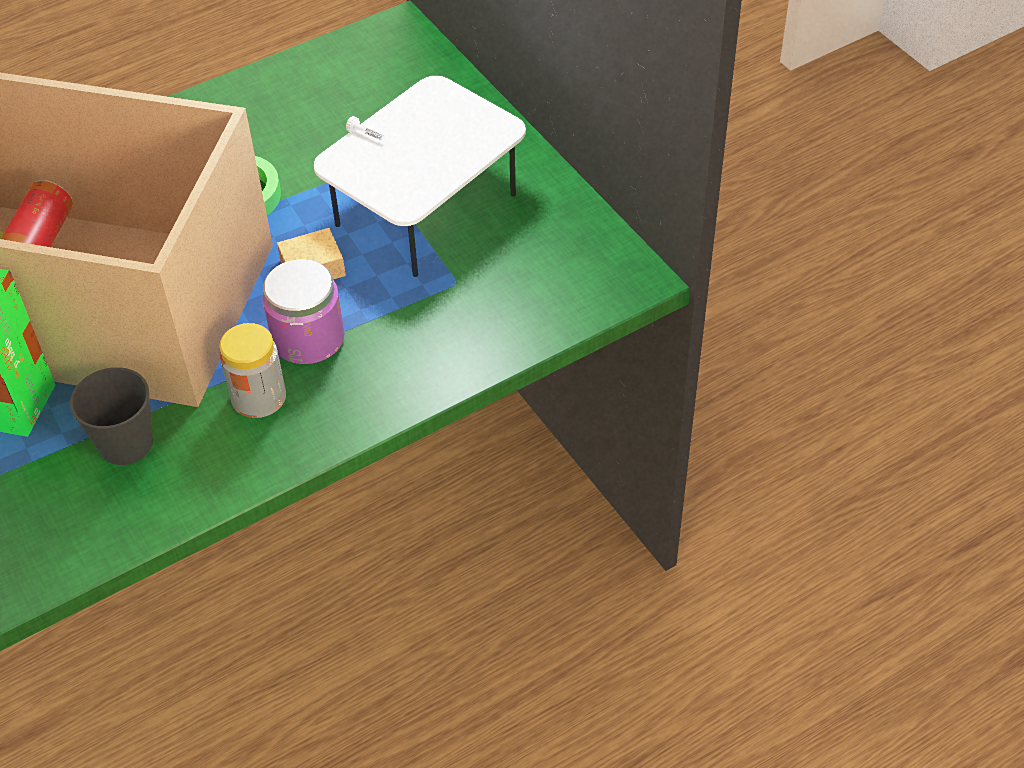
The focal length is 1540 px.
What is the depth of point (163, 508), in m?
1.647
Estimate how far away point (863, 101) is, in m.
2.969
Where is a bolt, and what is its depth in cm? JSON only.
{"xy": [363, 129], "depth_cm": 184.5}
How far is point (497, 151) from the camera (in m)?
1.834
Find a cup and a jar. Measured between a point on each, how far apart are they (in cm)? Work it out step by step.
Cup: at (114, 406), depth ≈ 169.7 cm
Jar: at (303, 311), depth ≈ 170.0 cm
Gap in the image plane ≈ 23.4 cm
Depth gap = 170.0 − 169.7 = 0.3 cm
Distance = √(gap in the image plane² + depth gap²) = √(23.4² + 0.3²) = 23.4 cm
